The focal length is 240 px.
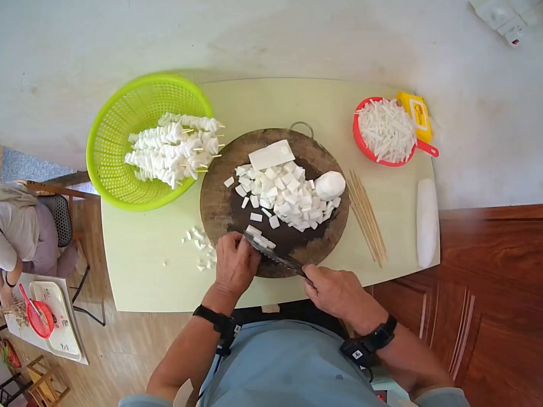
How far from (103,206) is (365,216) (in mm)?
677

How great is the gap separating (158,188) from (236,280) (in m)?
0.286

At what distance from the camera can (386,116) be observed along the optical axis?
472 millimetres

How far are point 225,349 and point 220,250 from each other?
8.10 inches

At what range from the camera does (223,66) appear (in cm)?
48.6

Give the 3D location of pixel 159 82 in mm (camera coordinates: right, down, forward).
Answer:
(-262, -286, 454)

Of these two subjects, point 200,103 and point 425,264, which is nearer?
point 200,103

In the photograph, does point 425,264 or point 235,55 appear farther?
point 425,264

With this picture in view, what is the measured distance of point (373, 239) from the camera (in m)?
0.570

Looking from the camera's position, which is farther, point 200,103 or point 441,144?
point 441,144

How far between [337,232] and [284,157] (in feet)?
0.691

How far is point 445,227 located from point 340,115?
467mm

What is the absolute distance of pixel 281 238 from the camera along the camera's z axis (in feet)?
1.652

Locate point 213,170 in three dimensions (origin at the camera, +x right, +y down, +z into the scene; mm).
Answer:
(-126, -72, 499)

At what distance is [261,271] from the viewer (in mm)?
491

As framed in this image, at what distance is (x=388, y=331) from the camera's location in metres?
0.307

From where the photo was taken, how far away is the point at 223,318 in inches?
15.36

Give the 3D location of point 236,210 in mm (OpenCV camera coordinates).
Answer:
(-74, 15, 495)

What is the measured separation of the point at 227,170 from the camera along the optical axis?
19.64 inches

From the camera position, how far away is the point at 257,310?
0.951m

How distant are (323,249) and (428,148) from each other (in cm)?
40.3
